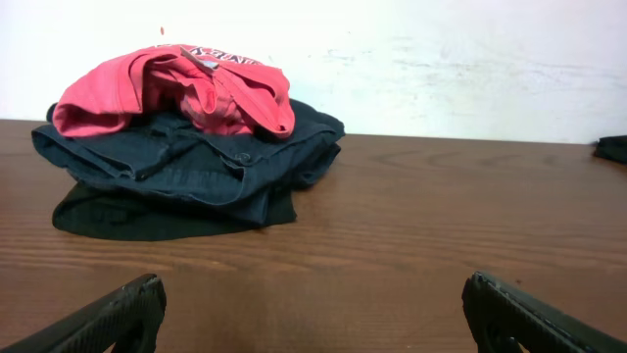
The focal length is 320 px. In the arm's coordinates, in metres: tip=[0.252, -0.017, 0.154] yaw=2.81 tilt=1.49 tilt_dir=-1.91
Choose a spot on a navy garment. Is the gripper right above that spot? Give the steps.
Navy garment: pixel (162, 160)
Spot straight below the gripper: below the image
Gap right in the image ≈ -0.137 m
Gap up in the image ≈ 0.198 m
Image right, in the arm's axes = (cos(yaw), sin(yaw)) = (cos(2.81), sin(2.81)) = (-0.946, 0.326)
Image up, in the arm's axes = (-sin(yaw), cos(yaw)) = (-0.326, -0.946)
Move = gap right × image right + gap up × image up = -0.137 × (-0.946, 0.326) + 0.198 × (-0.326, -0.946) = (0.065, -0.232) m
Goal = tip + move = (0.252, -0.017) + (0.065, -0.232) = (0.317, -0.249) m
Length of the move = √(0.065² + (-0.232)²) = 0.241 m
Lined up (within 0.02 m)? 0.241 ≥ 0.02, so no
